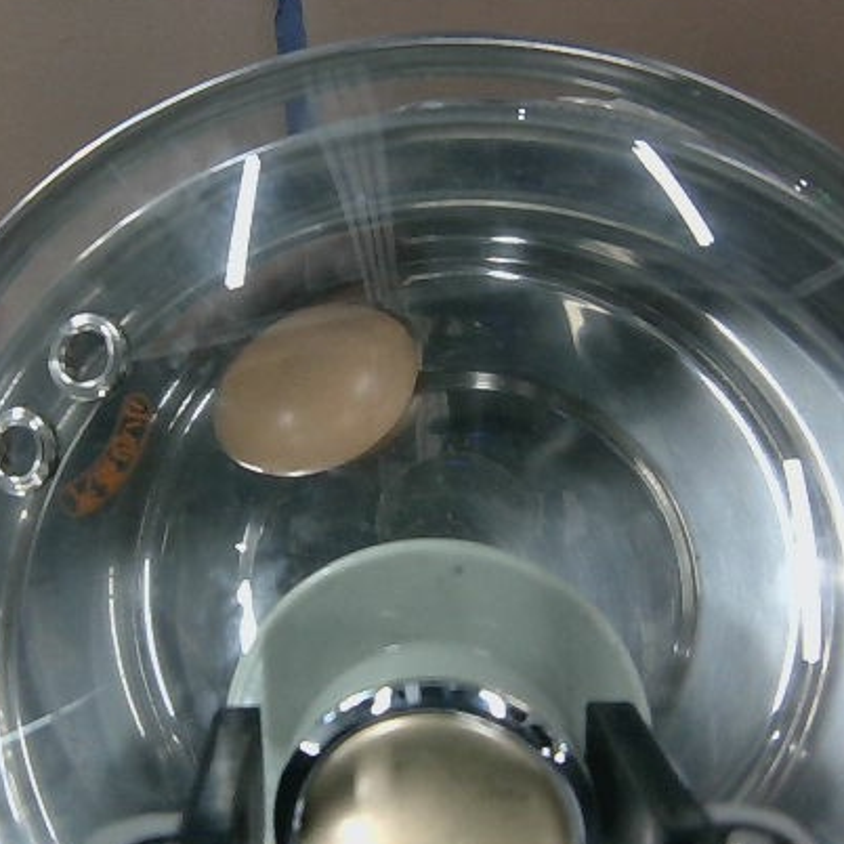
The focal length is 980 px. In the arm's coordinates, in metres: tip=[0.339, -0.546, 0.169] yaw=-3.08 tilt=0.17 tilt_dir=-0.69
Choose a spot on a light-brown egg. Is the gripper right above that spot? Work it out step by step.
Light-brown egg: at (318, 389)
Spot straight below the gripper: (420, 757)
Offset right in the image ≈ -0.028 m
Offset up in the image ≈ 0.063 m
Image right, in the arm's axes = (cos(yaw), sin(yaw)) = (cos(-3.08), sin(-3.08)) = (-0.998, -0.062)
Image up, in the arm's axes = (-sin(yaw), cos(yaw)) = (0.062, -0.998)
Move = offset right · image right + offset up · image up = -0.028 · (-0.998, -0.062) + 0.063 · (0.062, -0.998) = (0.032, -0.061) m
Target = tip + move = (0.339, -0.546) + (0.032, -0.061) = (0.371, -0.607) m
Length of the move = √(0.032² + (-0.061)²) = 0.069 m
Lined up (within 0.02 m)? 0.069 ≥ 0.02, so no
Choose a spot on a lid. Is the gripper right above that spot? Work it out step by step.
Lid: at (551, 305)
Spot straight below the gripper: (420, 757)
Offset right in the image ≈ 0.028 m
Offset up in the image ≈ 0.080 m
Image right, in the arm's axes = (cos(yaw), sin(yaw)) = (cos(-3.08), sin(-3.08)) = (-0.998, -0.062)
Image up, in the arm's axes = (-sin(yaw), cos(yaw)) = (0.062, -0.998)
Move = offset right · image right + offset up · image up = 0.028 · (-0.998, -0.062) + 0.080 · (0.062, -0.998) = (-0.023, -0.082) m
Target = tip + move = (0.339, -0.546) + (-0.023, -0.082) = (0.316, -0.628) m
Length of the move = √((-0.023)² + (-0.082)²) = 0.085 m
Lined up (within 0.02 m)? 0.085 ≥ 0.02, so no
